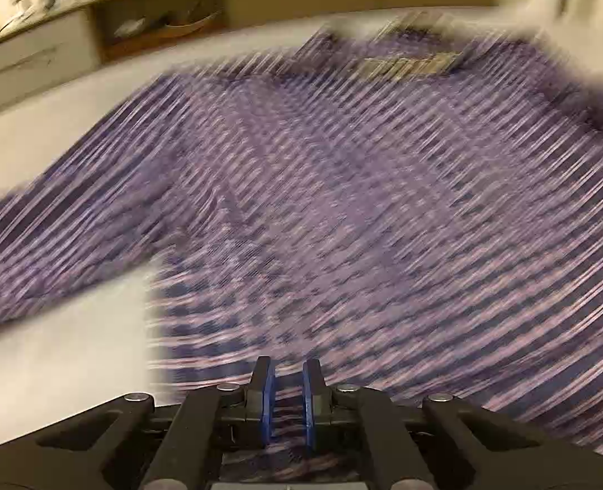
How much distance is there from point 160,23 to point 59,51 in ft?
1.362

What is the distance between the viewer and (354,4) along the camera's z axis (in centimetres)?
136.3

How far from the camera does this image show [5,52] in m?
1.141

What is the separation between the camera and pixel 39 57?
120.4 cm

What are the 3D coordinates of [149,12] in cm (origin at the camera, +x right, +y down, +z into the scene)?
(-58.7, -92.2, 138.4)

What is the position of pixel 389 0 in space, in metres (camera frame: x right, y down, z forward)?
(0.335, -0.933, 1.370)

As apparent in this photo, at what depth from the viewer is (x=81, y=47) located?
1.237 m

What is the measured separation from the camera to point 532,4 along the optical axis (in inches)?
53.79

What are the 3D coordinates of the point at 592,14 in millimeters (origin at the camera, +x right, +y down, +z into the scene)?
(1268, -1035, 1292)

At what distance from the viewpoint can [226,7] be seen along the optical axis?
129.2cm

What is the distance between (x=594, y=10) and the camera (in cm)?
127.4

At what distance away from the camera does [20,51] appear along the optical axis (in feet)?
3.806

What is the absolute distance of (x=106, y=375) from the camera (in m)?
0.171

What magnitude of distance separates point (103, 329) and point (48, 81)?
1.522 meters
